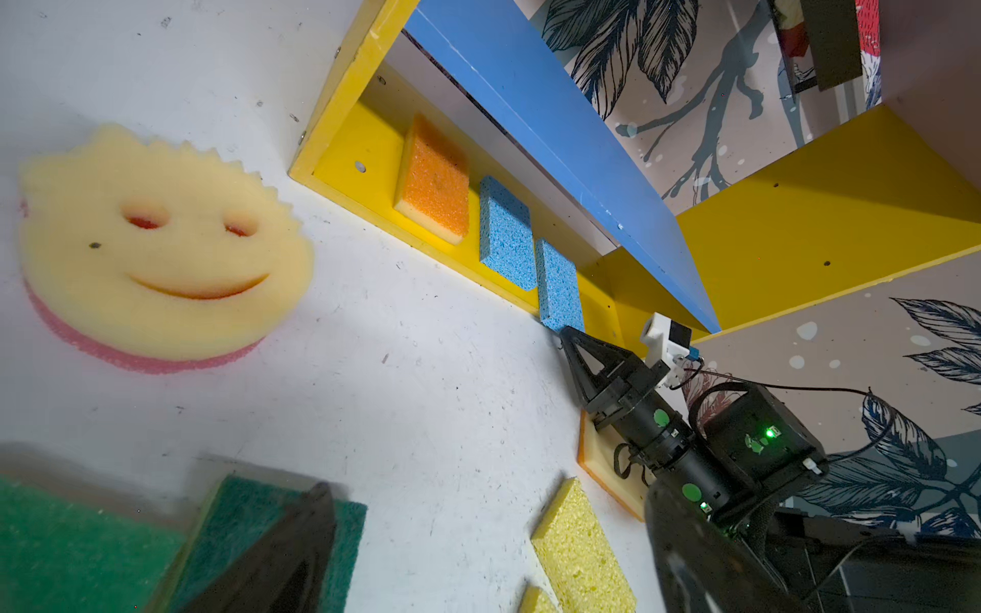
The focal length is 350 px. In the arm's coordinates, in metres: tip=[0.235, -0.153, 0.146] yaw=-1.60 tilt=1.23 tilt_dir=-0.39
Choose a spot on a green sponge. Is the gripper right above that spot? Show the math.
Green sponge: at (247, 505)
Spot straight below the gripper: (289, 528)
Gap right in the picture ≈ -0.026 m
Gap up in the picture ≈ 0.007 m
Picture right, in the arm's axes = (cos(yaw), sin(yaw)) = (cos(-1.60), sin(-1.60)) = (-0.029, -1.000)
Picture up, in the arm's axes = (-sin(yaw), cos(yaw)) = (1.000, -0.029)
Move = gap right × picture right + gap up × picture up = -0.026 × (-0.029, -1.000) + 0.007 × (1.000, -0.029) = (0.008, 0.026) m
New position = tip + move = (0.235, -0.153) + (0.008, 0.026) = (0.243, -0.127) m
Distance to move = √(0.008² + 0.026²) = 0.027 m
Lined up (within 0.02 m)? 0.027 ≥ 0.02, so no
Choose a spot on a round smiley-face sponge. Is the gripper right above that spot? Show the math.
Round smiley-face sponge: at (168, 254)
Spot straight below the gripper: (289, 528)
Gap right in the picture ≈ -0.092 m
Gap up in the picture ≈ 0.091 m
Picture right, in the arm's axes = (cos(yaw), sin(yaw)) = (cos(-1.60), sin(-1.60)) = (-0.029, -1.000)
Picture up, in the arm's axes = (-sin(yaw), cos(yaw)) = (1.000, -0.029)
Move = gap right × picture right + gap up × picture up = -0.092 × (-0.029, -1.000) + 0.091 × (1.000, -0.029) = (0.094, 0.089) m
New position = tip + move = (0.235, -0.153) + (0.094, 0.089) = (0.329, -0.064) m
Distance to move = √(0.094² + 0.089²) = 0.129 m
Lined up (within 0.02 m)? 0.129 ≥ 0.02, so no
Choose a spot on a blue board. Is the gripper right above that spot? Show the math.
Blue board: at (482, 39)
Spot straight below the gripper: (289, 528)
Gap right in the picture ≈ -0.010 m, ignoring height (the point only appears right of the landing spot because of the viewpoint)
Gap up in the picture ≈ 0.246 m
Picture right, in the arm's axes = (cos(yaw), sin(yaw)) = (cos(-1.60), sin(-1.60)) = (-0.029, -1.000)
Picture up, in the arm's axes = (-sin(yaw), cos(yaw)) = (1.000, -0.029)
Move = gap right × picture right + gap up × picture up = -0.010 × (-0.029, -1.000) + 0.246 × (1.000, -0.029) = (0.246, 0.003) m
New position = tip + move = (0.235, -0.153) + (0.246, 0.003) = (0.481, -0.150) m
Distance to move = √(0.246² + 0.003²) = 0.246 m
Lined up (within 0.02 m)? 0.246 ≥ 0.02, so no
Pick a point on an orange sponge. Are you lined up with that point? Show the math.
Orange sponge: at (434, 180)
Spot straight below the gripper: (289, 528)
Gap right in the picture ≈ 0.037 m
Gap up in the picture ≈ 0.257 m
Picture right, in the arm's axes = (cos(yaw), sin(yaw)) = (cos(-1.60), sin(-1.60)) = (-0.029, -1.000)
Picture up, in the arm's axes = (-sin(yaw), cos(yaw)) = (1.000, -0.029)
Move = gap right × picture right + gap up × picture up = 0.037 × (-0.029, -1.000) + 0.257 × (1.000, -0.029) = (0.256, -0.044) m
New position = tip + move = (0.235, -0.153) + (0.256, -0.044) = (0.491, -0.197) m
Distance to move = √(0.256² + (-0.044)²) = 0.260 m
Lined up (within 0.02 m)? 0.260 ≥ 0.02, so no
